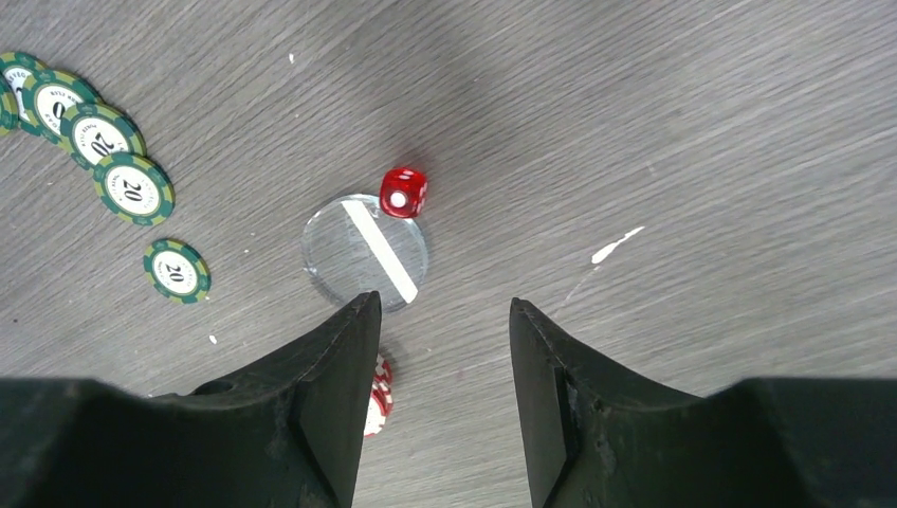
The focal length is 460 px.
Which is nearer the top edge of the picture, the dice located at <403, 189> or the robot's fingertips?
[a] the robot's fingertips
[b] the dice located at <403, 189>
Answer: b
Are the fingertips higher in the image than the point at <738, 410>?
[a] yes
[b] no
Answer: a
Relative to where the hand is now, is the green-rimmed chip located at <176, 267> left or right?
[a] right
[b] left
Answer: b
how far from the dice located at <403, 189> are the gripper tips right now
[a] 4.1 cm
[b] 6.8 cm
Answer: b
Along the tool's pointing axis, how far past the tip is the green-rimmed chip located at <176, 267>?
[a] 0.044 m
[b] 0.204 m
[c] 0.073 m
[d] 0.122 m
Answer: c
